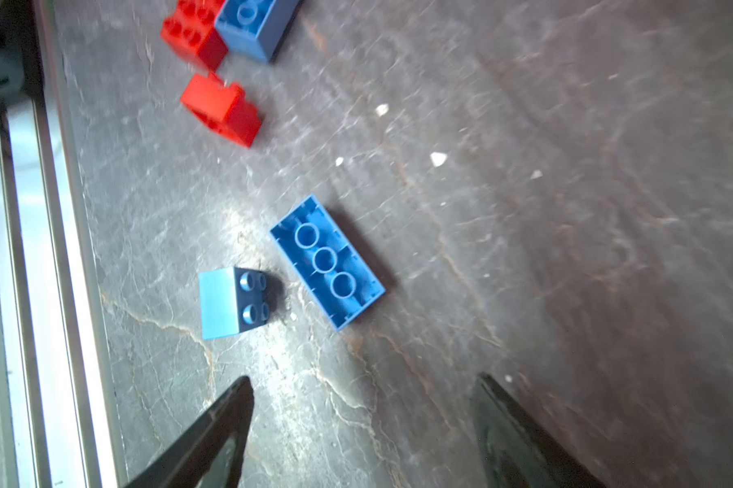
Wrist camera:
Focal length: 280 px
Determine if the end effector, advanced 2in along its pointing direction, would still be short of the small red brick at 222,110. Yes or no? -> yes
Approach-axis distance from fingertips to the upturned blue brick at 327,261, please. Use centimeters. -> around 7.2cm
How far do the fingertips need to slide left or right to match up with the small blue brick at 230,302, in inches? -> 2.5in left
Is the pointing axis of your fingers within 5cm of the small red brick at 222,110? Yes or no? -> no
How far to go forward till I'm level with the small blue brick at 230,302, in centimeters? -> around 4.8cm
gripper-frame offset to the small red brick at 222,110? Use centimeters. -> 7.5cm left, 7.8cm up, 10.9cm forward
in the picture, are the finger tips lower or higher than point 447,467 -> higher
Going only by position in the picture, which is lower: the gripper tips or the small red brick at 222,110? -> the gripper tips
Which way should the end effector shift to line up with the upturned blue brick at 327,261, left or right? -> left
